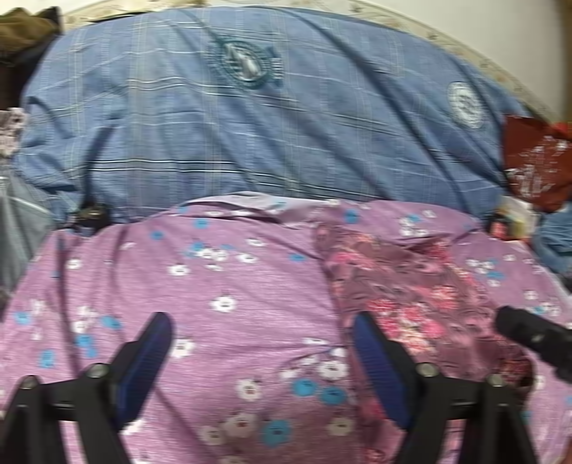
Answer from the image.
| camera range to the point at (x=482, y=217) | 57.2 centimeters |
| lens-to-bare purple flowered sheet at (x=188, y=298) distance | 27.0 centimeters |
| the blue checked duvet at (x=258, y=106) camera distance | 43.0 centimeters |
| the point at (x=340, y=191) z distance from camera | 48.6 centimeters |
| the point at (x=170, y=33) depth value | 37.6 centimeters |
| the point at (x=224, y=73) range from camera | 40.5 centimeters |
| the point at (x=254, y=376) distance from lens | 20.1 centimeters |
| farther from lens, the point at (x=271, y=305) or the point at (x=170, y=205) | the point at (x=170, y=205) |
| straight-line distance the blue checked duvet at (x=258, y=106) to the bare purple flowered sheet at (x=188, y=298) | 33.6 centimeters |
